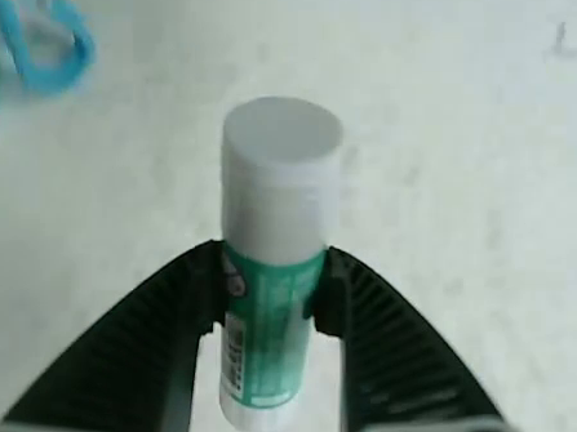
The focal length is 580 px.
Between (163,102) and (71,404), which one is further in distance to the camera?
(163,102)

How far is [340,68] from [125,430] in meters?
0.22

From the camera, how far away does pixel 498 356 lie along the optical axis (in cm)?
28.2

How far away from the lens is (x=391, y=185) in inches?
10.97

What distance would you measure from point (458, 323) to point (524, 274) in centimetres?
4.0

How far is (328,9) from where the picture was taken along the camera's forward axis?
0.27 metres

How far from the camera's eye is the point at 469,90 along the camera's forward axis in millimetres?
280

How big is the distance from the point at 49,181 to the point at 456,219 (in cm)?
19.3

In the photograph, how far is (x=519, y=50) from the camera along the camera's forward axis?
0.920 ft

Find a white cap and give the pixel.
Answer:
[279,187]

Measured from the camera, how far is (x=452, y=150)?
280mm

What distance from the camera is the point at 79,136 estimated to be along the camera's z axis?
0.27 metres

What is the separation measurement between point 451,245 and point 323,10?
0.421 ft

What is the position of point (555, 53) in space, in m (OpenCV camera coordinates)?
(0.131, -0.080, 0.282)

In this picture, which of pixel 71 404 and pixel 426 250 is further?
pixel 426 250

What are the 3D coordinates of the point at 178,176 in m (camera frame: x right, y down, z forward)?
(-0.052, -0.019, 0.273)

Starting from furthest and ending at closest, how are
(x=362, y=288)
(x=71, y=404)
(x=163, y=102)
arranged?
(x=163, y=102)
(x=362, y=288)
(x=71, y=404)

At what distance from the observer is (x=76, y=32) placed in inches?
10.53
